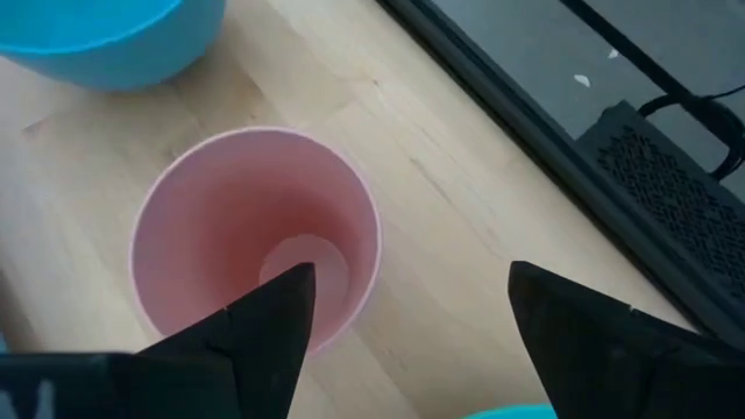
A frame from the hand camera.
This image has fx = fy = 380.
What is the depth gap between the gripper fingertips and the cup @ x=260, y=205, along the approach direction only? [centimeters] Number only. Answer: 7.2
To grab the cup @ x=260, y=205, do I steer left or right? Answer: left
